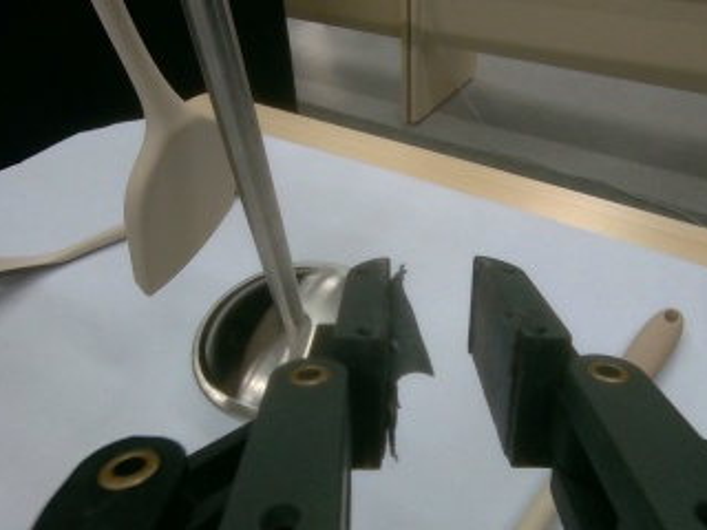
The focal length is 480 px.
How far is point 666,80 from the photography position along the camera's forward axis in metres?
1.314

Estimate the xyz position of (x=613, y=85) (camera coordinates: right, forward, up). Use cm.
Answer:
(116.3, 205.9, 80.7)

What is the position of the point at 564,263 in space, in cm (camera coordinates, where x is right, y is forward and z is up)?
(17.5, 38.5, 0.1)

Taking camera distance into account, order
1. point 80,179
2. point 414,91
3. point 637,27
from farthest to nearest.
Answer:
point 414,91
point 637,27
point 80,179

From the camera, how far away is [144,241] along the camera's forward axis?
25.8cm

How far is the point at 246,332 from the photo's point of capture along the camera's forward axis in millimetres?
355

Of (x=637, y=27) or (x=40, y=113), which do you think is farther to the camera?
(x=637, y=27)

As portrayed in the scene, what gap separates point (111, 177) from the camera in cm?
53.0

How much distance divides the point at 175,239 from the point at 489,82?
2161mm

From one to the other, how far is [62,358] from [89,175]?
0.826ft

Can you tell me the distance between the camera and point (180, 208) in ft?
0.904

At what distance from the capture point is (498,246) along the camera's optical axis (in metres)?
0.408

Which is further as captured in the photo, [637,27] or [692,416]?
[637,27]

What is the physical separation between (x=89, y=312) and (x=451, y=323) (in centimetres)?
28.1

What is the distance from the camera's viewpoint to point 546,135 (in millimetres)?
1795

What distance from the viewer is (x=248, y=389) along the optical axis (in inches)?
12.71

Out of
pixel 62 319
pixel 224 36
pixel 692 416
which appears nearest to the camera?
pixel 224 36

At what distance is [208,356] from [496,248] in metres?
0.244

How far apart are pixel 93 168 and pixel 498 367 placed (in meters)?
0.569

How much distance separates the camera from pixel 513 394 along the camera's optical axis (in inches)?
2.95

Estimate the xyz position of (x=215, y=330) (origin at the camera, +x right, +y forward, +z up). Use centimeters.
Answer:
(-9.9, 35.7, -4.7)

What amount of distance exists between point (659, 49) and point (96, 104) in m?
1.441

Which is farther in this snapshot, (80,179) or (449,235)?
(80,179)
